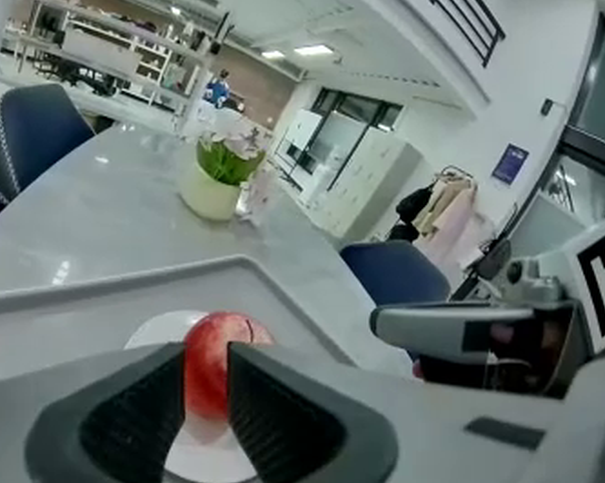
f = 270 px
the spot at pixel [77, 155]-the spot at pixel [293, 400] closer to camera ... spot at pixel [293, 400]
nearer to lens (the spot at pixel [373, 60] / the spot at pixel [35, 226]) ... spot at pixel [35, 226]
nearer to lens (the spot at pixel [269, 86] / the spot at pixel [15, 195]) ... spot at pixel [15, 195]
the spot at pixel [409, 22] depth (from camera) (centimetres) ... 251.5
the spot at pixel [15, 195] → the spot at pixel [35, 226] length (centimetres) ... 16.1
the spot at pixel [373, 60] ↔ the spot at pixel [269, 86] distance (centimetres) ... 239.0
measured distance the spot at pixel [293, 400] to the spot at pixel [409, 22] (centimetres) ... 359.6
